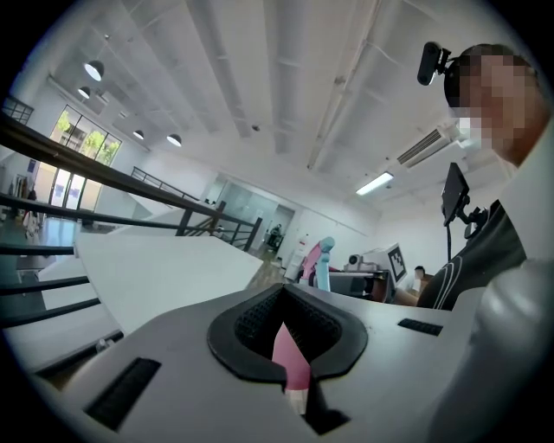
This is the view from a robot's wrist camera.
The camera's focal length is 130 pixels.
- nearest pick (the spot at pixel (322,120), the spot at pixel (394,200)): the spot at pixel (322,120)
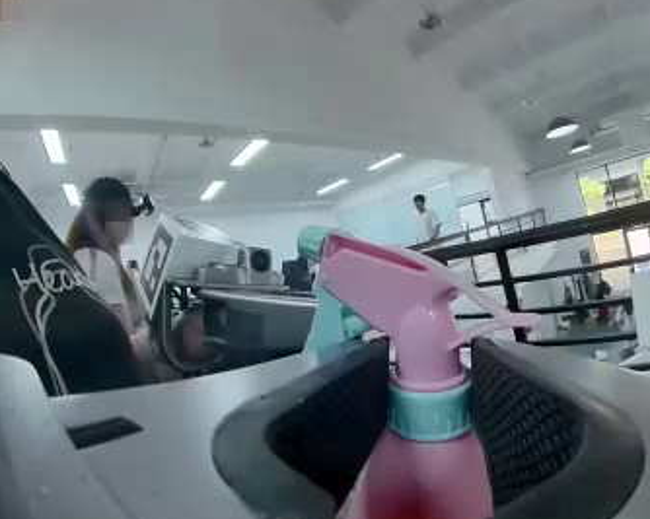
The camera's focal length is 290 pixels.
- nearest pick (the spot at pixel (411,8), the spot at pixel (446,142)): the spot at pixel (411,8)
